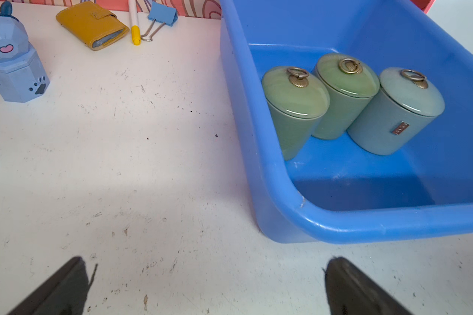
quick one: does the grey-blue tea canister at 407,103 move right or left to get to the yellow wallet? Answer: left
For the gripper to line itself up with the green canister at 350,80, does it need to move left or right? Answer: right
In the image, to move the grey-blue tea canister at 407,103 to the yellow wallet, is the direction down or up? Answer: up
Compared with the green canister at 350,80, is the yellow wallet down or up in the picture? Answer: up
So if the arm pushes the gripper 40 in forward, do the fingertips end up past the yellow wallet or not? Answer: Yes.
